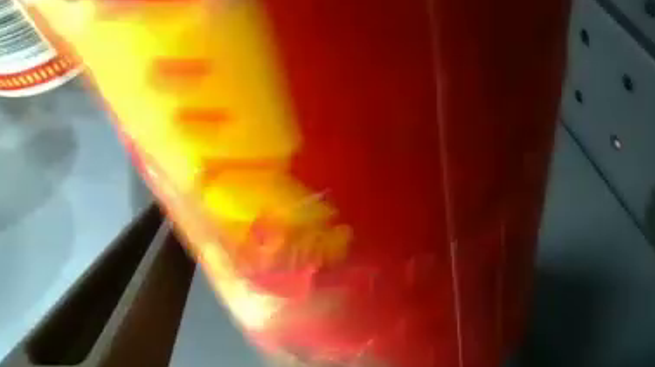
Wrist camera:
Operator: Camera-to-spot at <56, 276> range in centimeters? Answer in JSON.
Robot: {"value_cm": 22.3}
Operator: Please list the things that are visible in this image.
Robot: A blurred red and yellow package, part of a white item with a barcode and a red band, a dark gripper finger, a grey surface and a grey panel with holes are visible.
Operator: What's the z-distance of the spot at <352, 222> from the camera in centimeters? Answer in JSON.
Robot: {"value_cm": 6.8}
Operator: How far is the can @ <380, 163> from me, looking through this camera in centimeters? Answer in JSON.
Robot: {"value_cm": 6.2}
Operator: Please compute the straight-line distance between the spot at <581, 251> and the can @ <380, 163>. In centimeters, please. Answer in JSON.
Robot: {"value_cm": 14.6}
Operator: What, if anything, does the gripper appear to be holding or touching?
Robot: The gripper appears to be close to or touching a red and yellow package, although the blur makes contact uncertain.
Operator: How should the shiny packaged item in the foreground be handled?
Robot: Grip it gently to avoid crushing it.
